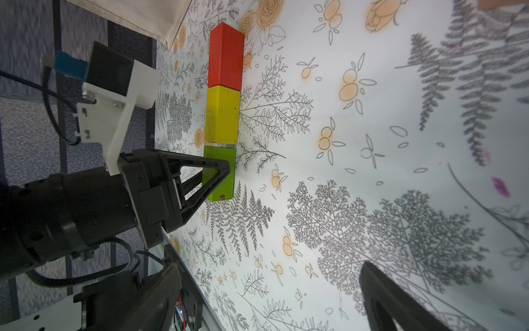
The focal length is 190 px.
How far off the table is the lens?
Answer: about 5.2in
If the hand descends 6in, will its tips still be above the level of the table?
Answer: nope
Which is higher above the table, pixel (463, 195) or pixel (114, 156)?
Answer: pixel (114, 156)
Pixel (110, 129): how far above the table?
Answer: about 4.8in
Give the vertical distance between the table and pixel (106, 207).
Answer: about 4.9in
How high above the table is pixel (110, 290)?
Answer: about 4.6in
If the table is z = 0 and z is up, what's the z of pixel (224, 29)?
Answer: about 1.0in
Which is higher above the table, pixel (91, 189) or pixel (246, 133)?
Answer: pixel (91, 189)
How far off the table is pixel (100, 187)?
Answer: about 5.0in
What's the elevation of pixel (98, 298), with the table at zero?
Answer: about 5.1in
